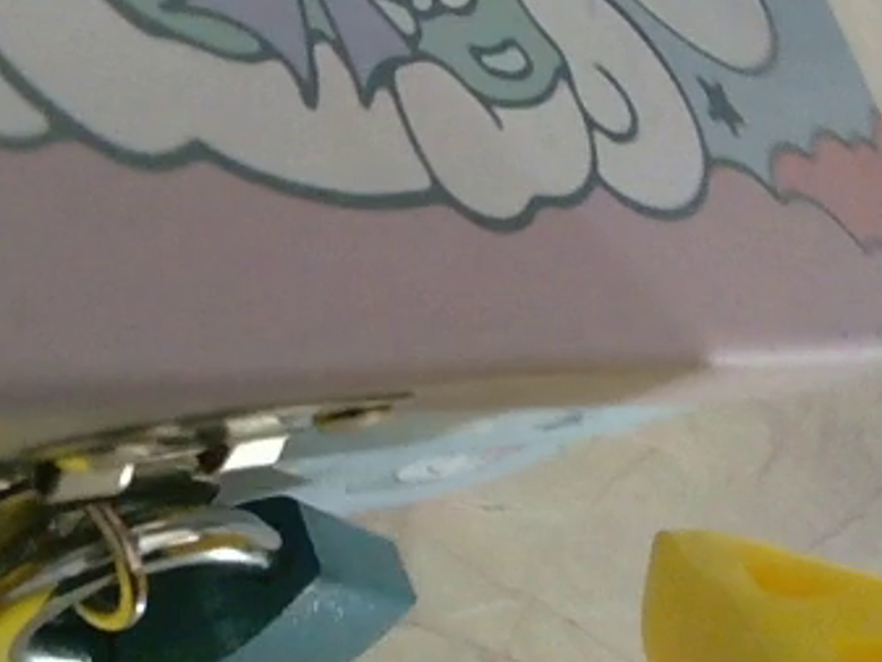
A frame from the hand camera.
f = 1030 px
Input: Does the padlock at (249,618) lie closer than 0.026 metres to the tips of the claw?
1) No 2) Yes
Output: 2
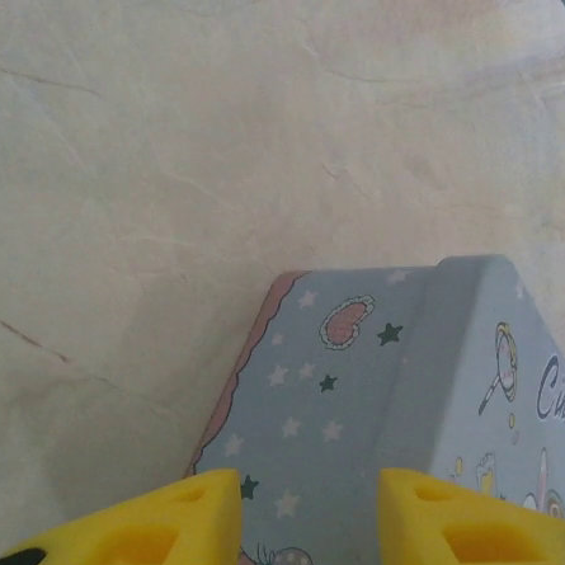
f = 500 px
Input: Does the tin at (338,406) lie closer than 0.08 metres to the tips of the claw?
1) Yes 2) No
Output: 1
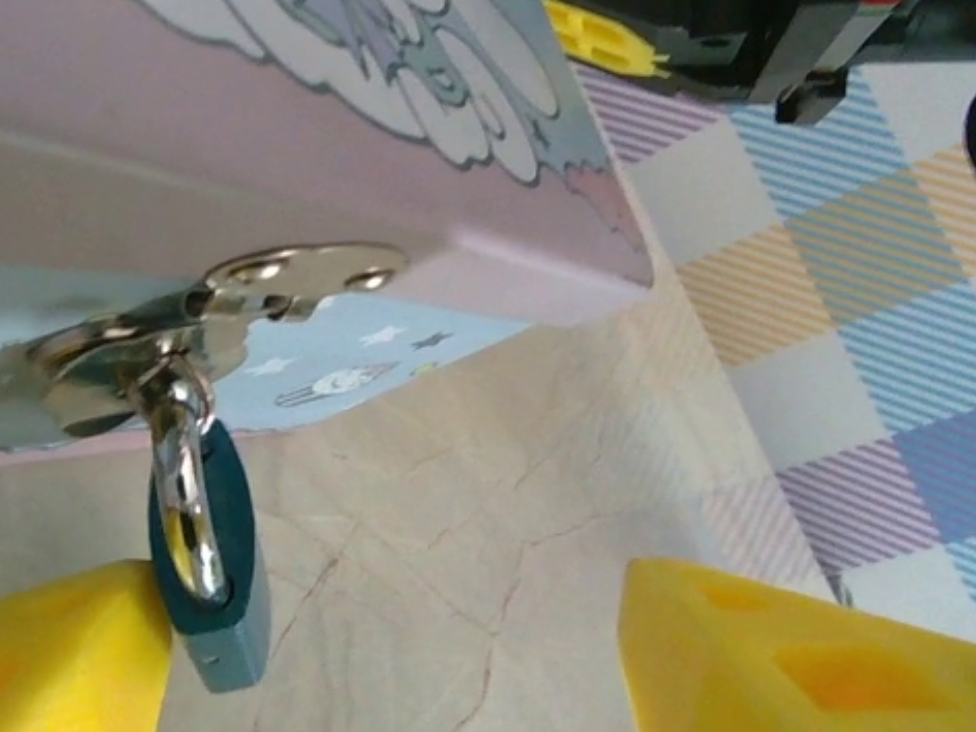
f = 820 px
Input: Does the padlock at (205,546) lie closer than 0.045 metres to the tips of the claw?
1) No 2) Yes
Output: 2
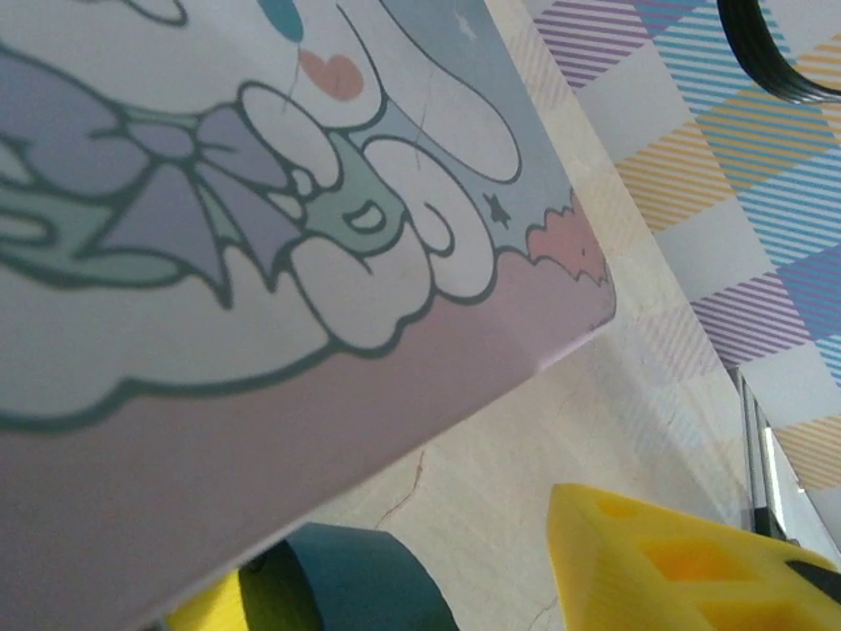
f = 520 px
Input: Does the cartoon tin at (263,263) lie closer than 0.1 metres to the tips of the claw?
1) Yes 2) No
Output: 1
